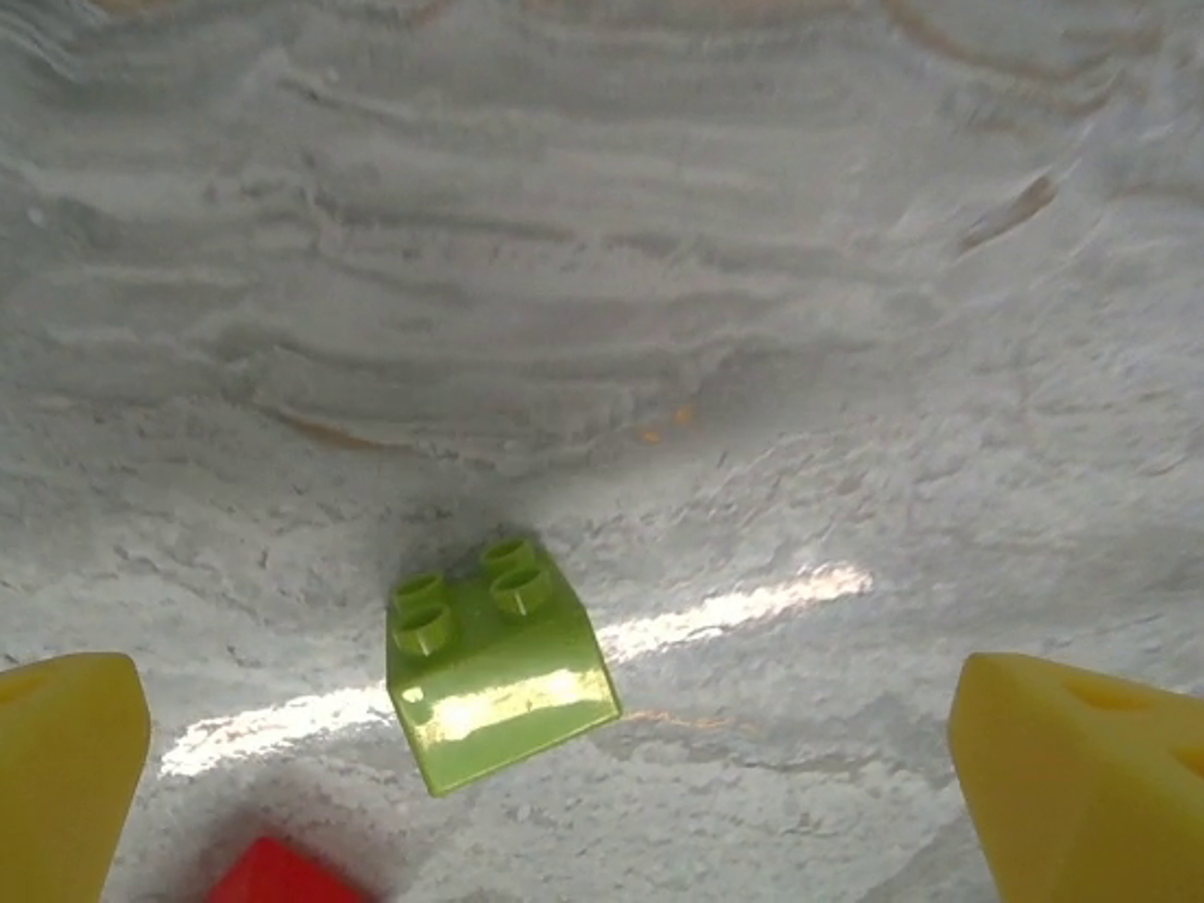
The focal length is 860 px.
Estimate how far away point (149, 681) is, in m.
0.148
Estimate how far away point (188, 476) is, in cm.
14.6
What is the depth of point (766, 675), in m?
0.169
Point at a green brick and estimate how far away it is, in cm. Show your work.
Position in the image: (489, 668)
Edges: (391, 702), (587, 615)
Span in the image = √((587 - 391)² + (702 - 615)²) = 214 px
Actual span ≈ 3.2 cm
Distance from the camera = focal length × actual span / span in the image = 860 × 3.2 / 214 = 12.9 cm
